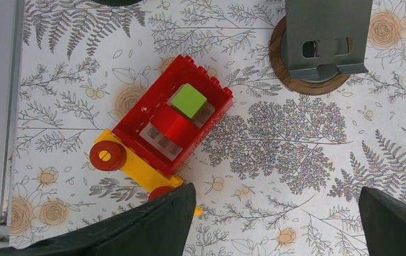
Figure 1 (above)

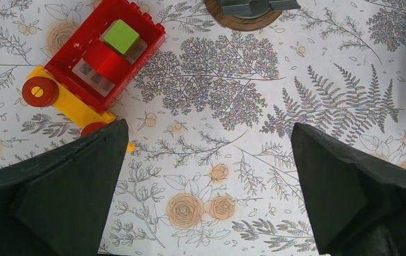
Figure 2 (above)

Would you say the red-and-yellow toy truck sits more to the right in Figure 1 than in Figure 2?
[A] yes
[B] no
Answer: [A] yes
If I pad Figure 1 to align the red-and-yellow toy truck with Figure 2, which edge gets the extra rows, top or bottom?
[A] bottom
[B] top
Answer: [A] bottom
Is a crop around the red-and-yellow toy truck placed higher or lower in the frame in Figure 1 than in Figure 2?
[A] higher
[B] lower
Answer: [B] lower
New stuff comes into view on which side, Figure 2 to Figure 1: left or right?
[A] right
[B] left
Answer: [B] left
